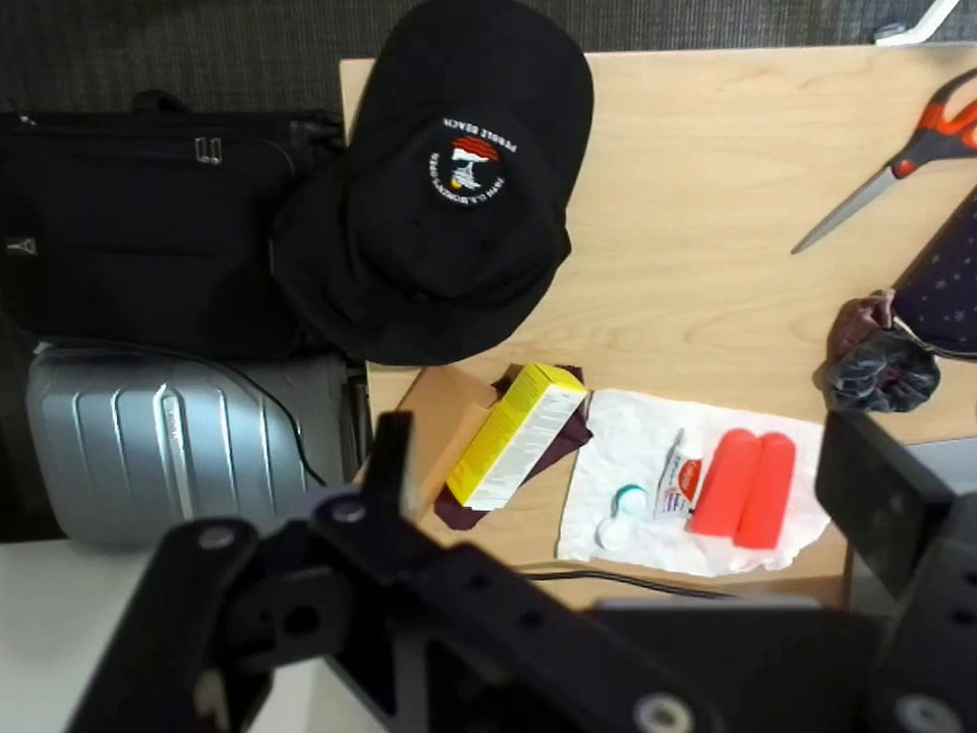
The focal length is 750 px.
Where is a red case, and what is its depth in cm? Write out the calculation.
Position in the image: (743, 488)
Endpoints: (708, 535), (747, 430)
Size in pixels = sqrt((747 - 708)^2 + (535 - 430)^2) = 112 px
True size: about 10.8 cm
Depth = focal length * true size / size in pixels = 750 * 10.8 / 112 = 72.3 cm
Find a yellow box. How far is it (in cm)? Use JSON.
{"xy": [515, 437], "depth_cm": 59.3}
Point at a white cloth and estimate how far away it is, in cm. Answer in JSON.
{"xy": [630, 437], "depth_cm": 67.1}
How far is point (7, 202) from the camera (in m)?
1.069
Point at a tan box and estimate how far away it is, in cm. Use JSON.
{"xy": [449, 412], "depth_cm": 59.2}
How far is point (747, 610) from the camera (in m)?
0.097
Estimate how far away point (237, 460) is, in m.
1.240
